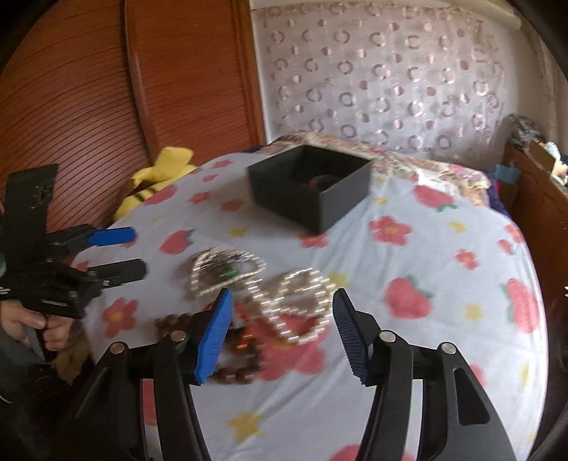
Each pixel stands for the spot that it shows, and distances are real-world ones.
Please determine how far apart the spot at (255, 131) and the spot at (347, 225) are.

They're about 51.1 inches apart.

How far away from the viewer does the spot at (255, 131) sit?

About 51.9 inches.

Tell me how far it is between the spot at (261, 88) and the spot at (312, 282).

Just about 94.0 inches.

Can you tell how far the spot at (261, 88) is from the camera?

Maybe 75.3 inches.

What is the distance between the camera and the spot at (347, 225)?

Depth: 10.2 inches.

What's the spatial distance between the spot at (180, 84) and the spot at (328, 294)?

~41.8 inches

